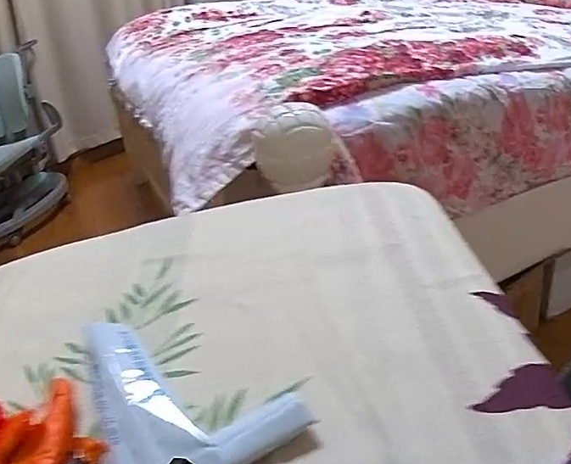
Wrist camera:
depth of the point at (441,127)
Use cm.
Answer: 67.8 cm, roughly.
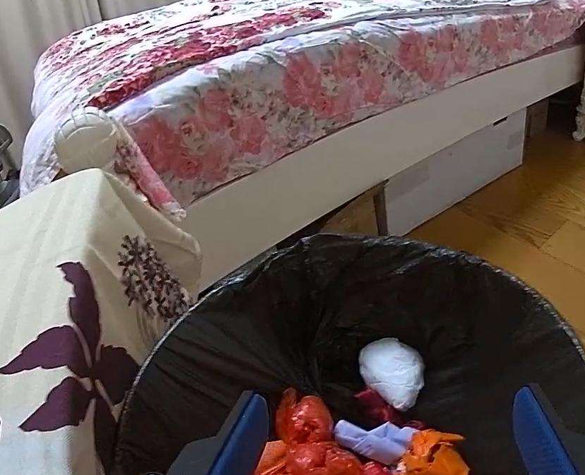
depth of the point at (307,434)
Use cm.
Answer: 25.6 cm, roughly.
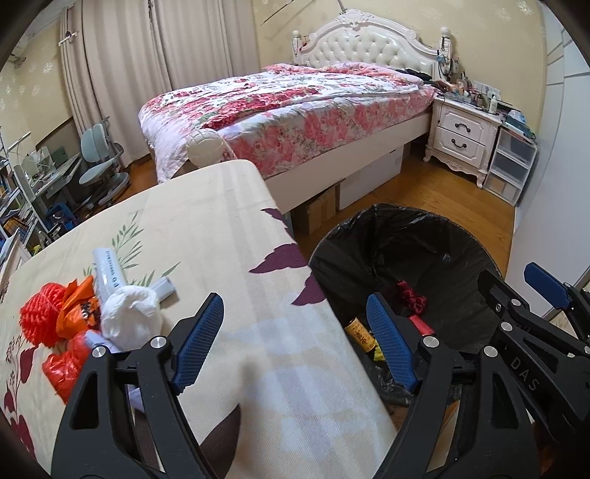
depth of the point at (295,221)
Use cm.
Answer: 105.8 cm, roughly.
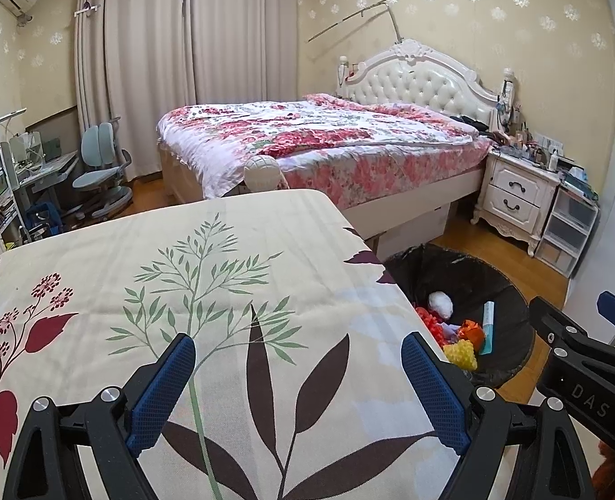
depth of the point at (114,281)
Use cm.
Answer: 26.8 cm, roughly.
